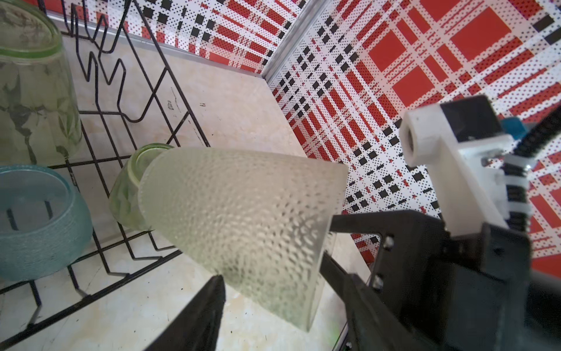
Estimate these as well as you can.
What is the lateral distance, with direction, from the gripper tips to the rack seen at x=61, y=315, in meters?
0.150 meters left
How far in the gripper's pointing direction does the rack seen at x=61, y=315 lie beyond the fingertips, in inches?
~0.8 inches
